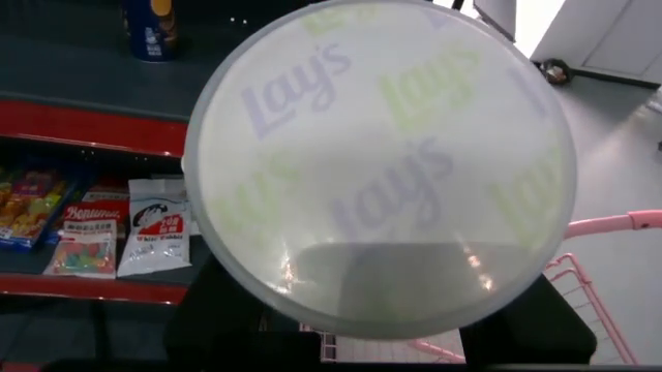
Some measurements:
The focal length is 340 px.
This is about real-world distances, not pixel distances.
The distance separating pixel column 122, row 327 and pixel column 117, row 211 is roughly 46.0 cm.
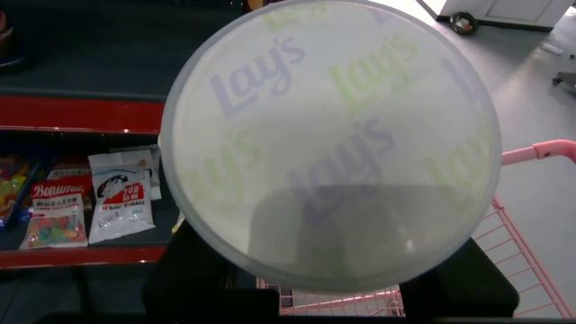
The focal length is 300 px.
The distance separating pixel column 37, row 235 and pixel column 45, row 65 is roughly 44.3 cm.
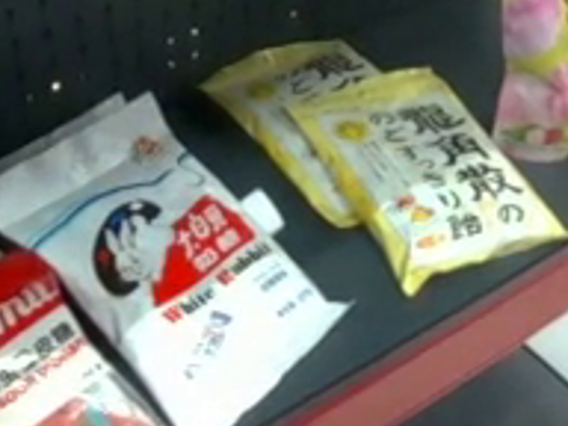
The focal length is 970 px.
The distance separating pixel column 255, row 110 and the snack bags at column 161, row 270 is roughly 18.9 cm.
